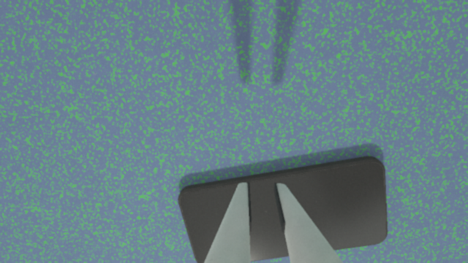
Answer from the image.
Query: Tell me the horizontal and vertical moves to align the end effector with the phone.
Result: right: 41 millimeters, down: 20 millimeters
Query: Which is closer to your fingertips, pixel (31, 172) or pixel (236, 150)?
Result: pixel (236, 150)
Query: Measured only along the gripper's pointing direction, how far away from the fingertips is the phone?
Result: 32 millimeters
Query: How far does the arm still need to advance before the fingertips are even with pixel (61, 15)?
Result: 44 millimeters
